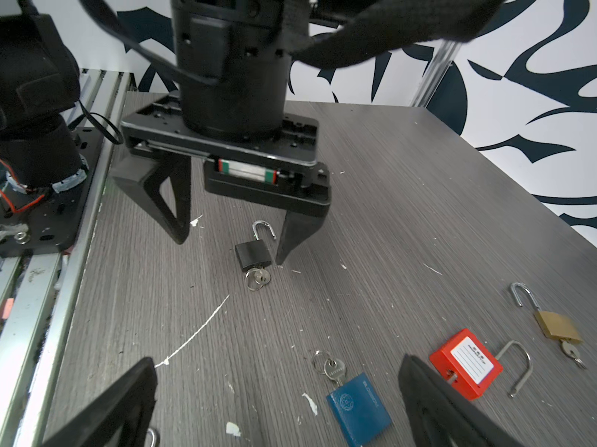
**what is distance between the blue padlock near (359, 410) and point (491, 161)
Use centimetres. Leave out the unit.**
59.0

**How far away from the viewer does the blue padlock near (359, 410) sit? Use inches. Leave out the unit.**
7.5

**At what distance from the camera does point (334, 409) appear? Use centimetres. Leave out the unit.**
19.0

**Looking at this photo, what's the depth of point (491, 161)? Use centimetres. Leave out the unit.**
57.4

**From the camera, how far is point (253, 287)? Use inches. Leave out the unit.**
9.8

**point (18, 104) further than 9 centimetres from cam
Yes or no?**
Yes.

